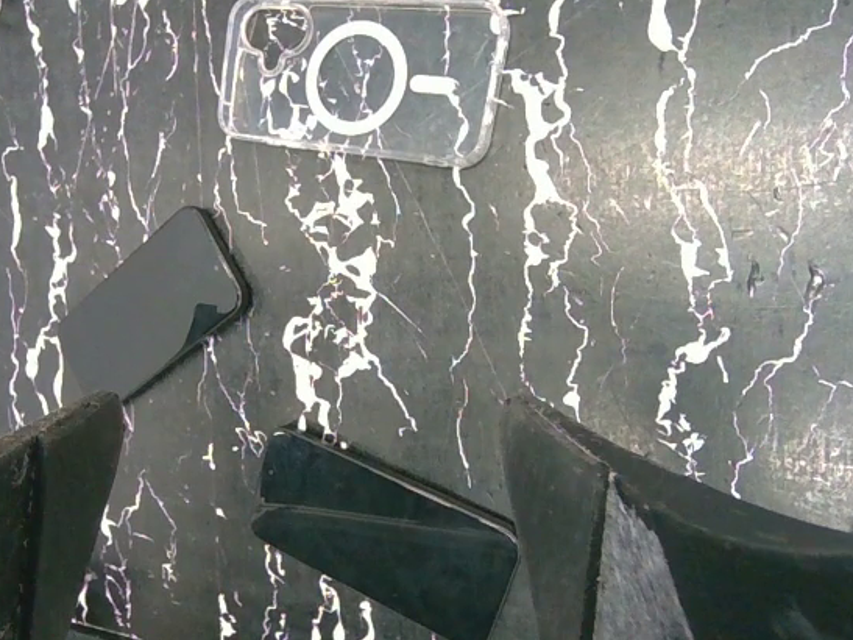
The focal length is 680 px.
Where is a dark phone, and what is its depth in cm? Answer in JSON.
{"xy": [412, 547], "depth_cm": 34.6}
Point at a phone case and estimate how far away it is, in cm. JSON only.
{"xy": [357, 72], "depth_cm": 34.4}
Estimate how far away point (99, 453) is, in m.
0.136
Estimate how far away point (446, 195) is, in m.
0.331
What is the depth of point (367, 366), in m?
0.357
